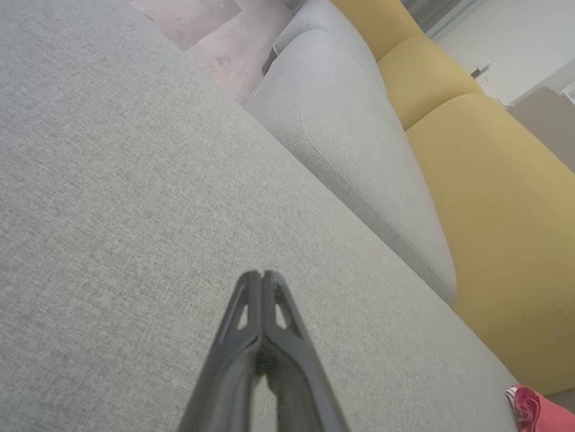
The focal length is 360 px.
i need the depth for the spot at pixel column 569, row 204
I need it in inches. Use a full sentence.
In camera coordinates, the spot at pixel column 569, row 204 has a depth of 34.5 in.
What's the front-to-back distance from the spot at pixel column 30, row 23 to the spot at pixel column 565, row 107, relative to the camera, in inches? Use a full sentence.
The spot at pixel column 565, row 107 is farther from the camera than the spot at pixel column 30, row 23 by 52.3 in.
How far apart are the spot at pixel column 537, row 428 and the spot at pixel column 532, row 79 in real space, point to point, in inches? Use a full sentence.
The direct distance between the spot at pixel column 537, row 428 and the spot at pixel column 532, row 79 works out to 72.8 in.
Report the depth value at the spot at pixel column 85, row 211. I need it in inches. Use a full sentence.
The spot at pixel column 85, row 211 sits 6.8 in from the camera.
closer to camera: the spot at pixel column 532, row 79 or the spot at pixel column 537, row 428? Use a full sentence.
Comparing how far the spot at pixel column 532, row 79 and the spot at pixel column 537, row 428 are from the camera, the nearer is the spot at pixel column 537, row 428.
